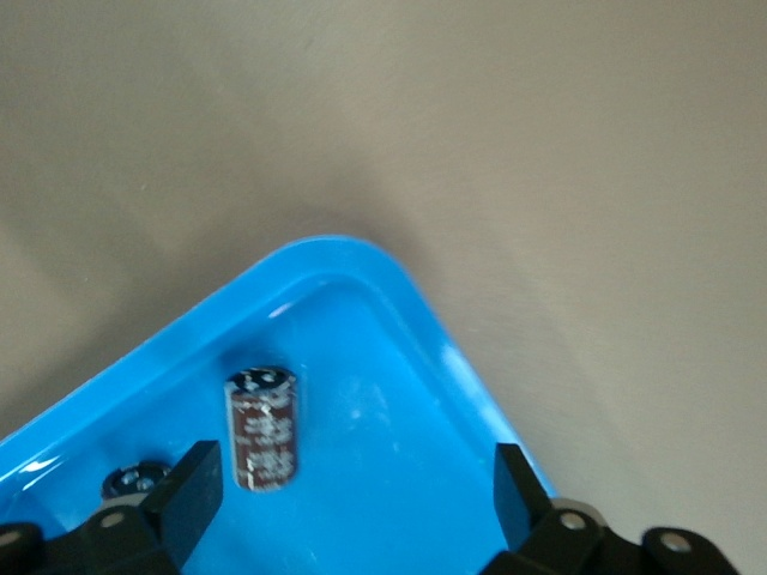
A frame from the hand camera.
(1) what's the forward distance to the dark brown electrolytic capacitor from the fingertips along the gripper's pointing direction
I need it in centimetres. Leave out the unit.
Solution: 2.9
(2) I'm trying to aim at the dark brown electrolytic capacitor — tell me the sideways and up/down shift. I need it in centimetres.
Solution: left: 4.1 and up: 0.3
